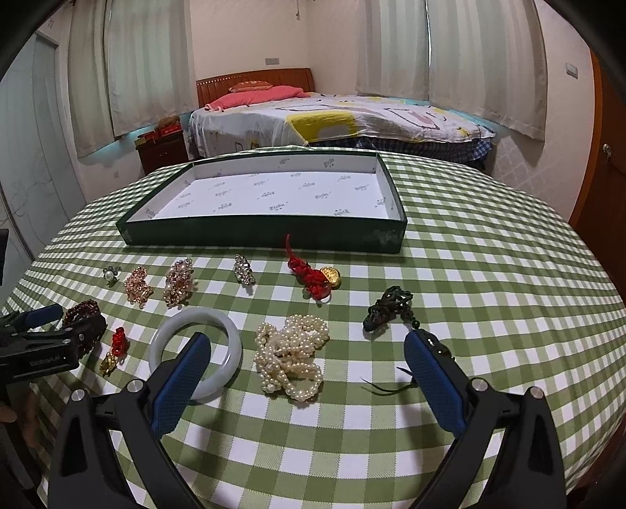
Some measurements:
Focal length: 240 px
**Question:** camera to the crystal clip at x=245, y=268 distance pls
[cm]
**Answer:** I'd estimate 19.0 centimetres.

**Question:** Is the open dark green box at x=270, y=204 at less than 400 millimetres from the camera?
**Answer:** yes

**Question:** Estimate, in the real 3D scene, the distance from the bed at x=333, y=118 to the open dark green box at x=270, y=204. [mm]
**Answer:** That's roughly 462 millimetres.

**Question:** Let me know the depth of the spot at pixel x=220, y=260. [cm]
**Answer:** It's 21.5 centimetres away.

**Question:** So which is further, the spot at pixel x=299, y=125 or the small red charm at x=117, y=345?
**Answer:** Looks like the spot at pixel x=299, y=125.

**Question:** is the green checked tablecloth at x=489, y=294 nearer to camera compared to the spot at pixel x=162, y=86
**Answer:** yes

